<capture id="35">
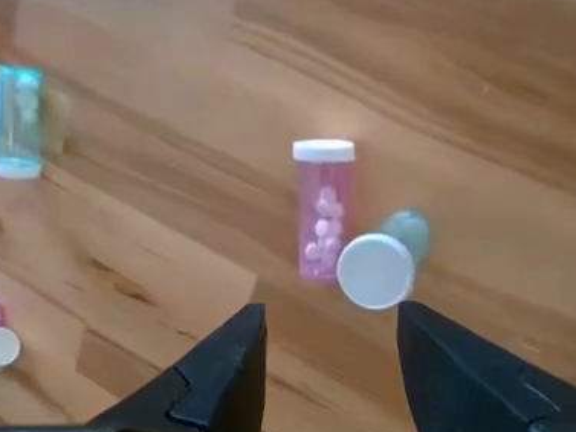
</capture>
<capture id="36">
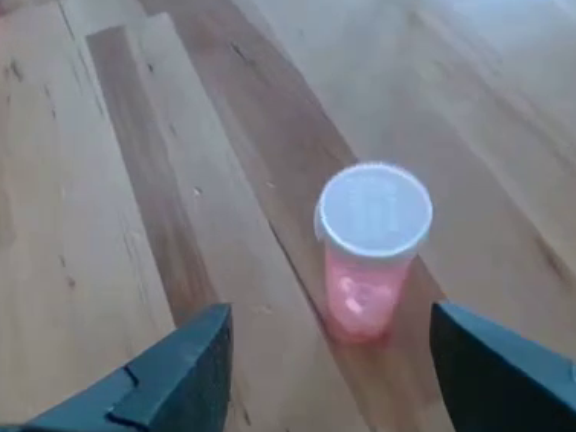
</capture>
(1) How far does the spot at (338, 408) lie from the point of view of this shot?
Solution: 14.8 cm.
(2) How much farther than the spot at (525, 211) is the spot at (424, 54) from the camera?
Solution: 5.2 cm.
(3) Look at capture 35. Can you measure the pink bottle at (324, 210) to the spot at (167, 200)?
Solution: 9.3 cm.
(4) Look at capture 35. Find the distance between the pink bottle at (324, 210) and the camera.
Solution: 23.8 cm.
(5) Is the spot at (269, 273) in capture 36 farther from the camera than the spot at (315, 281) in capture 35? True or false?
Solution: False.
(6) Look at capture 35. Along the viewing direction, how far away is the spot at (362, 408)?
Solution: 25.5 cm.
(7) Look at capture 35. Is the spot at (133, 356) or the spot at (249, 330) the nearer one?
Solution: The spot at (249, 330).
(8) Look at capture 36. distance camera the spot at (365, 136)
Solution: 20.9 cm.
